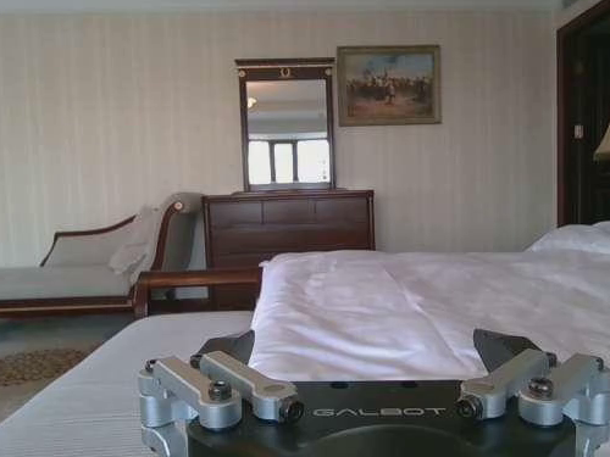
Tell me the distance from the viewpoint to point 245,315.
about 1.66 metres
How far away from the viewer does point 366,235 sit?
about 3.29 metres
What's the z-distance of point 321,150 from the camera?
about 3.70 metres
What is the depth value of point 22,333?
about 3.29 metres
